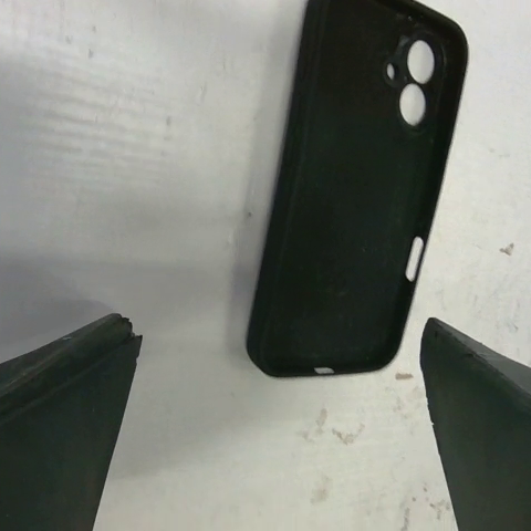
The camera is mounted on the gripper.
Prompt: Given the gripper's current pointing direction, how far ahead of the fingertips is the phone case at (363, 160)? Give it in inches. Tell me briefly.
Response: 3.0 inches in the pointing direction.

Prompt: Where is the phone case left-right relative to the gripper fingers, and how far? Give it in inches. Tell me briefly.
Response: Just about 1.3 inches to the right.

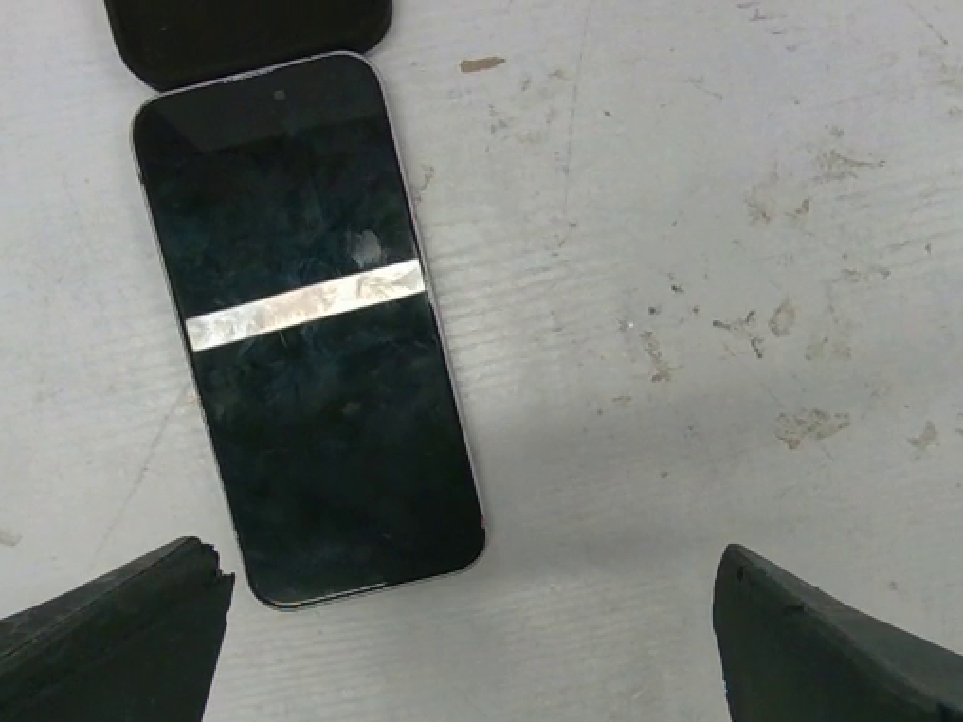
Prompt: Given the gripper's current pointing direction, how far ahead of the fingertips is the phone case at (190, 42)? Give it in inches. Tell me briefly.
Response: 5.9 inches in the pointing direction.

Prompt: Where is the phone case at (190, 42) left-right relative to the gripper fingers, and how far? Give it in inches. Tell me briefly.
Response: Just about 3.1 inches to the left.

